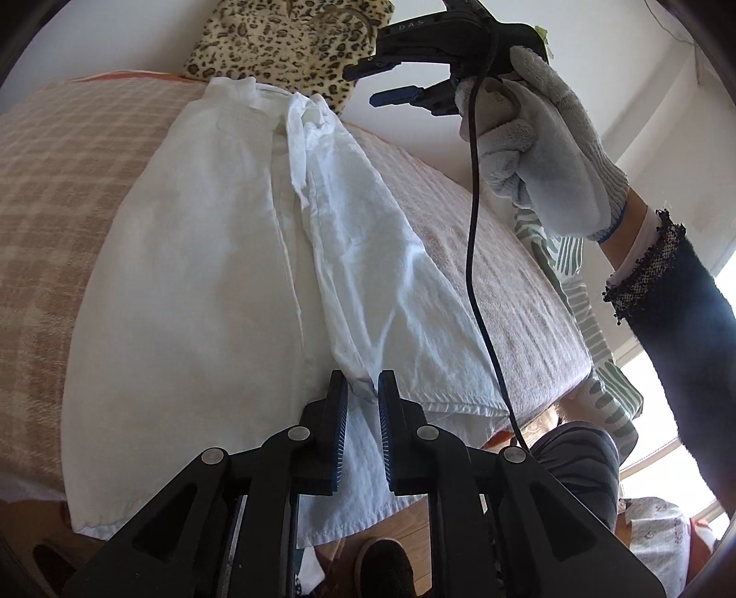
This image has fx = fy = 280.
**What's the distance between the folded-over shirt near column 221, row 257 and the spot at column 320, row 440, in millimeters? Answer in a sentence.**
In the real scene, the folded-over shirt near column 221, row 257 and the spot at column 320, row 440 are separated by 100 mm, point to point.

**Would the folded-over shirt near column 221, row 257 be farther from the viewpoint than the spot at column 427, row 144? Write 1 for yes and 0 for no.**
0

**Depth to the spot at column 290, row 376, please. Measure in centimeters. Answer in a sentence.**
The z-distance from the camera to the spot at column 290, row 376 is 11.4 cm.

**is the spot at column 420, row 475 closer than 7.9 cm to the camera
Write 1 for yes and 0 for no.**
1

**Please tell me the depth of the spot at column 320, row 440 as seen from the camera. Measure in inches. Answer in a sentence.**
The spot at column 320, row 440 is at a depth of 3.0 in.

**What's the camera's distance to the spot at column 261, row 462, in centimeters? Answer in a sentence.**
In this image, the depth of the spot at column 261, row 462 is roughly 6.2 cm.

